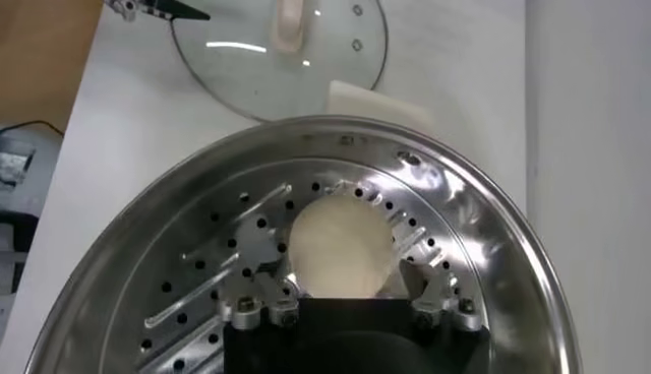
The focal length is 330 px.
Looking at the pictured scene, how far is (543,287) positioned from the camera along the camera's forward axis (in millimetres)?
214

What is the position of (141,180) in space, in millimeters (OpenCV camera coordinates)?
(-203, -9, 360)

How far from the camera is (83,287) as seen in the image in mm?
149

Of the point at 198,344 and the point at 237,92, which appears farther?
the point at 237,92

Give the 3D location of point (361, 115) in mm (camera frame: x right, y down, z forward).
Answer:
(21, -49, 222)

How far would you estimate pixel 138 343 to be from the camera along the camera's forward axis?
0.675 ft

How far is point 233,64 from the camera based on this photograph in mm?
405

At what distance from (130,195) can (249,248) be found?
0.200 metres

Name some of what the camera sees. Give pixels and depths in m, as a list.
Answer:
- steamer tray (204, 274): 0.224 m
- baozi (341, 244): 0.218 m

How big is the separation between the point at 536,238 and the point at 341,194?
0.137m

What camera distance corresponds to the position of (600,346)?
372 millimetres

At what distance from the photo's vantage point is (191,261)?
8.81 inches

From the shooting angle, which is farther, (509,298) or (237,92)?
(237,92)

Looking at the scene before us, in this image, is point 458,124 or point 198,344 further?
point 458,124

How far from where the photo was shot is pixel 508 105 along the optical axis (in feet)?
1.673

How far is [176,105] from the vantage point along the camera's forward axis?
38.3 centimetres

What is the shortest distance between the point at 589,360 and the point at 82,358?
0.491 m

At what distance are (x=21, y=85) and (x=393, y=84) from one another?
3.677 feet
